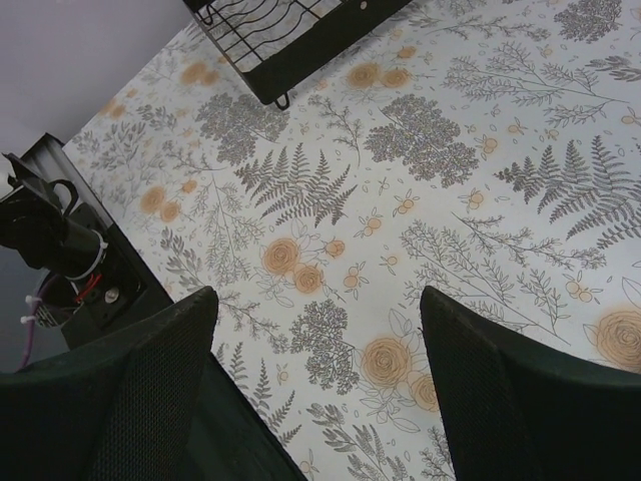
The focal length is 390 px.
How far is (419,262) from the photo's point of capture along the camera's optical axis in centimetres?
34.3

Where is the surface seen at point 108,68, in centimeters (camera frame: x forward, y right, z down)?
(65.3, -35.6, -29.6)

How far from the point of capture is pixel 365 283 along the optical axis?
1.157ft

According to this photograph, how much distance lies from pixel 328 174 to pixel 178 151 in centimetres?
22.8

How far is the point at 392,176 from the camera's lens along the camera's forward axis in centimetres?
38.9

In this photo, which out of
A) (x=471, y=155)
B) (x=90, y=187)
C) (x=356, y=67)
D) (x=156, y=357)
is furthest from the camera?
(x=90, y=187)

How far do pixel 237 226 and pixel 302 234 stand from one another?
0.266 feet

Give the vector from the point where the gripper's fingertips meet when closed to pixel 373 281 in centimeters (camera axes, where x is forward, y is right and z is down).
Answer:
(20.1, 4.8, 1.3)

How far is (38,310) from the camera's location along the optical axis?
491 mm

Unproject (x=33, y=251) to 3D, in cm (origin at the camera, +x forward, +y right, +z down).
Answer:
(40.7, -30.1, 0.6)

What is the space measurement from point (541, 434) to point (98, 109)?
2.604 feet

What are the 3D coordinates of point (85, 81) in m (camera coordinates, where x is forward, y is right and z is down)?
(0.643, -0.389, -0.270)

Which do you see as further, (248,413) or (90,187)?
(90,187)

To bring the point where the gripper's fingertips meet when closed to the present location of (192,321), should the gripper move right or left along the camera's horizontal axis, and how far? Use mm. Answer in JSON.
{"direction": "left", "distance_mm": 38}

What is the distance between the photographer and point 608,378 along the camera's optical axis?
0.064m

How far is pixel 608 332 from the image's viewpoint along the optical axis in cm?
27.3

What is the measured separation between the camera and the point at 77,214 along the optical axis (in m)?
0.536

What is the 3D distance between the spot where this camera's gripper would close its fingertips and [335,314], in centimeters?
20.6

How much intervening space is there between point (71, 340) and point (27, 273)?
0.159m

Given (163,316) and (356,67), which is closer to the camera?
(163,316)

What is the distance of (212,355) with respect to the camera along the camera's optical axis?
1.241 ft

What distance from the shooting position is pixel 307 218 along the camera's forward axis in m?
0.403

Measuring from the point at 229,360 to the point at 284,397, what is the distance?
0.067 metres

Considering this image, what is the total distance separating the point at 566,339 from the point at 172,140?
0.504 meters

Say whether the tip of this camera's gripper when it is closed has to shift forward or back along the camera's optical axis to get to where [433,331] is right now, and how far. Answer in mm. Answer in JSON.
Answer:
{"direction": "back", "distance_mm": 20}

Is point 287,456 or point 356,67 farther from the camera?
point 356,67

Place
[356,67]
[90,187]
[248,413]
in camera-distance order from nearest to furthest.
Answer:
[248,413]
[356,67]
[90,187]
